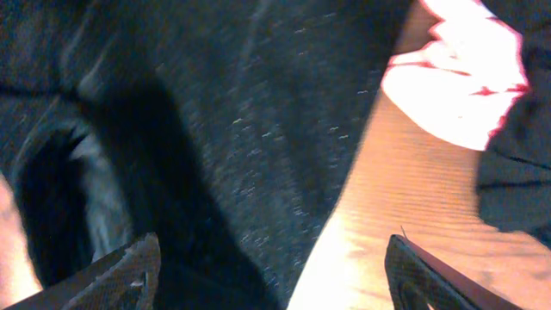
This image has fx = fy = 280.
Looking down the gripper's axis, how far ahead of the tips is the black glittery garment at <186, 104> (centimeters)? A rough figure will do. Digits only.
27
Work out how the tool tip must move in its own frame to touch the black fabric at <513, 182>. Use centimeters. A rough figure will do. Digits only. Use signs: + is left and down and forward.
(-24, 7, 17)
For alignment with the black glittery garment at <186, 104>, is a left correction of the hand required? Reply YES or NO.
YES
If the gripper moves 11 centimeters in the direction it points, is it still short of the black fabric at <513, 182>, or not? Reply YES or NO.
YES
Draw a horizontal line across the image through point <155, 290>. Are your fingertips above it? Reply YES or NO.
YES
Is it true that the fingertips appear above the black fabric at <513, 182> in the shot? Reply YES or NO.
NO
